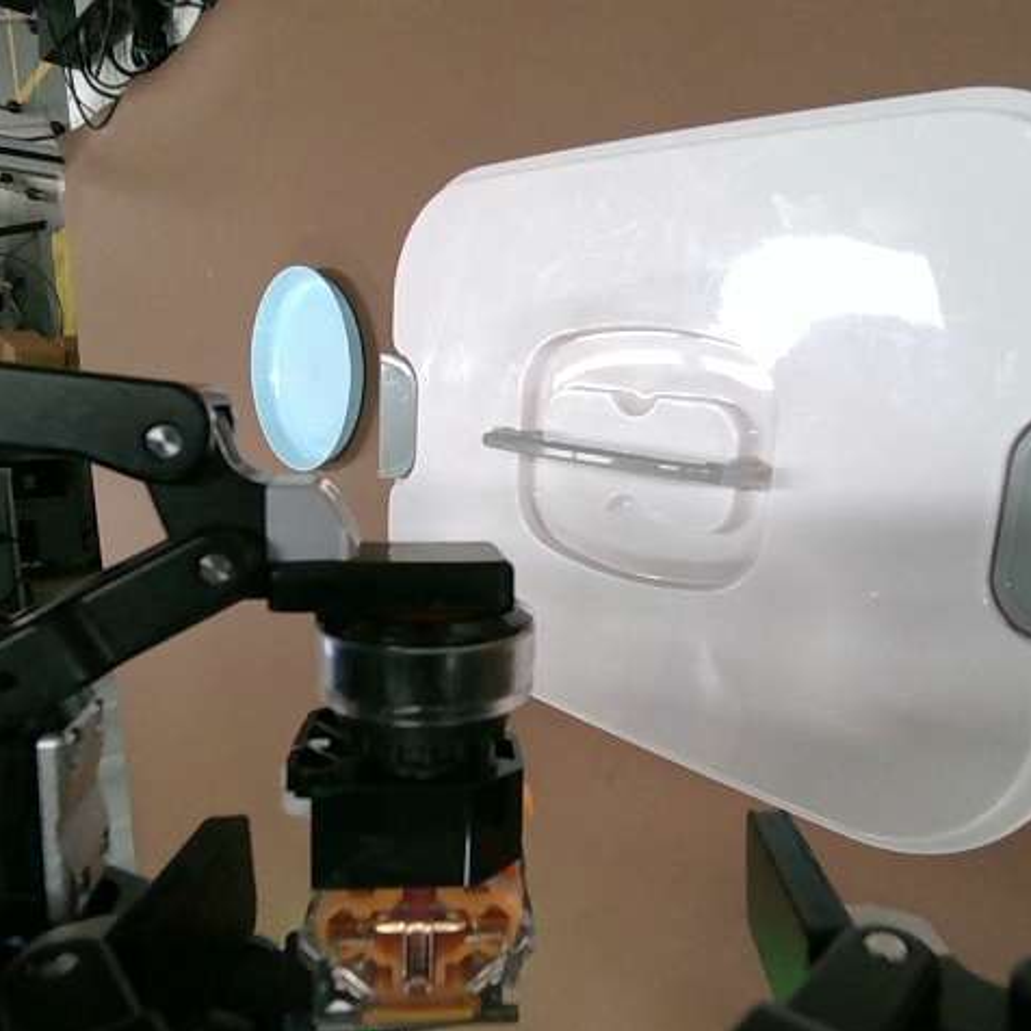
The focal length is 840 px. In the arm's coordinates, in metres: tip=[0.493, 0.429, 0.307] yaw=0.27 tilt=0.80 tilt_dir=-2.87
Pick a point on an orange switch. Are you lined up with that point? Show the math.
Orange switch: pixel (412, 748)
Where the gripper would land if lowered vertically: (499, 828)
Gap right in the image ≈ 0.005 m (measured parallel to the ground, though from here the point appears left of the landing spot)
Gap up in the image ≈ 0.025 m
Image right, in the arm's axes = (cos(yaw), sin(yaw)) = (cos(0.27), sin(0.27)) = (0.964, 0.267)
Image up, in the arm's axes = (-sin(yaw), cos(yaw)) = (-0.267, 0.964)
Move = gap right × image right + gap up × image up = 0.005 × (0.964, 0.267) + 0.025 × (-0.267, 0.964) = (-0.002, 0.025) m
New position = tip + move = (0.493, 0.429) + (-0.002, 0.025) = (0.491, 0.454) m
Distance to move = √((-0.002)² + 0.025²) = 0.025 m
Lined up (within 0.02 m)? 0.025 ≥ 0.02, so no
